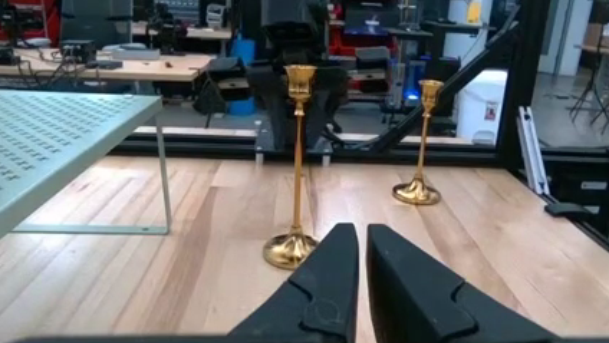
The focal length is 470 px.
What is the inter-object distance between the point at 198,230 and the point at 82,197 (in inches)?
6.96

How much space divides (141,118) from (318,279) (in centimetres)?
36.0

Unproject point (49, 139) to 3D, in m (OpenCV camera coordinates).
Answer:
(-0.171, -0.021, 0.316)

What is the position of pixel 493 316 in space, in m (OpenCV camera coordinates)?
(0.026, 0.020, 0.062)

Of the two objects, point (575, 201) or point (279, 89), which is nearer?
point (279, 89)

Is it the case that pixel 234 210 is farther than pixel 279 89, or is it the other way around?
pixel 234 210

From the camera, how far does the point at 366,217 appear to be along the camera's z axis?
57.4 cm

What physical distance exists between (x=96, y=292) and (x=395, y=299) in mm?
396

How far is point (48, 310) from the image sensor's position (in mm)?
386

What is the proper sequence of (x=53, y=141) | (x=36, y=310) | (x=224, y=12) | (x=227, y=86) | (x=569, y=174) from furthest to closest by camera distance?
(x=224, y=12) > (x=569, y=174) > (x=227, y=86) > (x=36, y=310) > (x=53, y=141)

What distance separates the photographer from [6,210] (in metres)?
0.214

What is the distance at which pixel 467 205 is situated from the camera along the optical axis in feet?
2.040

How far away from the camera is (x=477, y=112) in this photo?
309.0 centimetres

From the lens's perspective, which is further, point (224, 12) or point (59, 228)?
point (224, 12)

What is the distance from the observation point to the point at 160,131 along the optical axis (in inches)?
18.68

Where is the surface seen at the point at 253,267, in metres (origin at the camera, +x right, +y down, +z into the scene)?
(-0.049, 0.094, 0.457)

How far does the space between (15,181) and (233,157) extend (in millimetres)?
519

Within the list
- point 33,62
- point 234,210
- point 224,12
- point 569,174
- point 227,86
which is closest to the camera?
point 227,86

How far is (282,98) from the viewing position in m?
0.459

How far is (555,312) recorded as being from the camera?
0.404 meters

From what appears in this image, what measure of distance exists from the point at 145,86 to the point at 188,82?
9.71 inches

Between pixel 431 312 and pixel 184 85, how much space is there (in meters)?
2.396

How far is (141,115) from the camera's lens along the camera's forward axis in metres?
0.401
